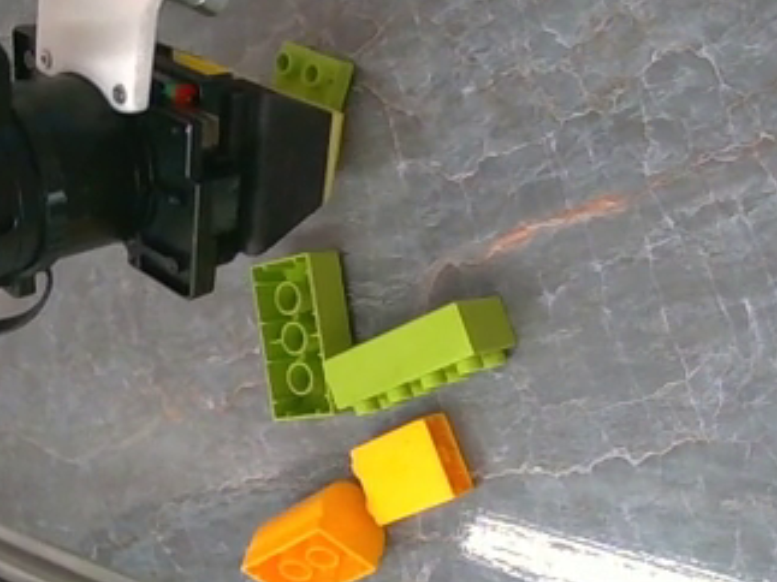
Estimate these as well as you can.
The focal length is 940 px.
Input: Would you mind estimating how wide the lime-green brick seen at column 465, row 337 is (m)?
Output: Probably around 0.025m.
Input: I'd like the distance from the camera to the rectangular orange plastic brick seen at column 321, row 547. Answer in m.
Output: It's roughly 0.362m from the lens.
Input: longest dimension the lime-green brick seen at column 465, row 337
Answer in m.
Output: Roughly 0.070m at its longest.
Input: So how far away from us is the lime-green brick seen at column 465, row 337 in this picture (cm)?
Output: About 31.5cm from the camera.
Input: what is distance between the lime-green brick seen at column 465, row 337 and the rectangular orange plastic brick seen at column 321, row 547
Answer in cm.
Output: About 10.7cm apart.
